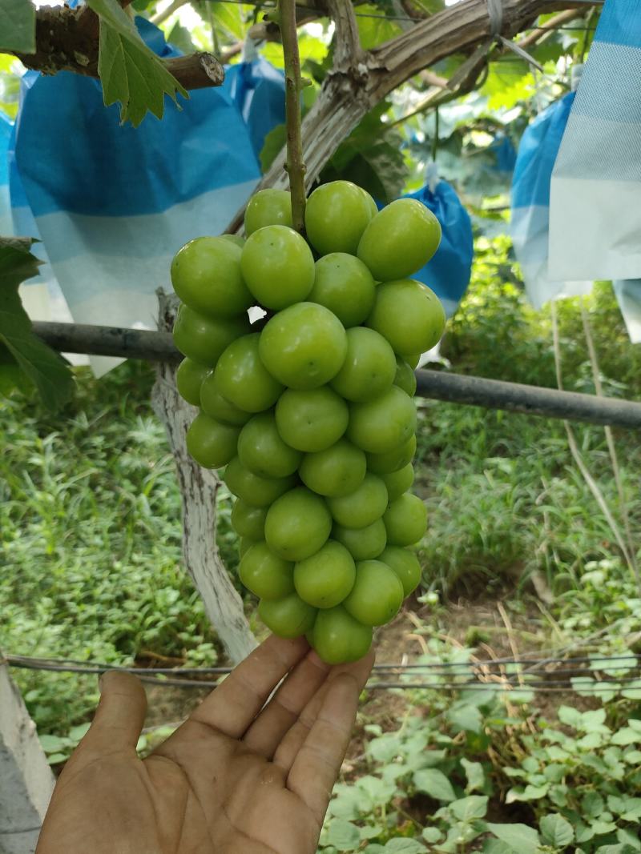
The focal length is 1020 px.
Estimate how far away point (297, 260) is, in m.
0.380
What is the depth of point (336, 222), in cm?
39.9
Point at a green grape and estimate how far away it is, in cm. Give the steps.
Position in the image: (304, 346)
Opposite edges: (268, 370), (340, 320)
Size in the image = √((340 - 268)² + (370 - 320)²) = 88 px
Physical size ≈ 3.2 cm
Depth = focal length · physical size / size in the image = 1020 · 3.2 / 88 = 37.1 cm
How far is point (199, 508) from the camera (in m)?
0.599
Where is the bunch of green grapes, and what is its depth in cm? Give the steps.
Position in the image: (316, 403)
Opposite edges: (308, 198), (329, 663)
Size in the image = √((329 - 308)² + (663 - 198)²) = 465 px
Physical size ≈ 18.4 cm
Depth = focal length · physical size / size in the image = 1020 · 18.4 / 465 = 40.4 cm
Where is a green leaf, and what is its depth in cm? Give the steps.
Position in the image: (133, 77)
Opposite edges: (100, 22), (162, 117)
Size in the image = √((162 - 100)² + (117 - 22)²) = 113 px
Physical size ≈ 4.6 cm
Depth = focal length · physical size / size in the image = 1020 · 4.6 / 113 = 41.5 cm
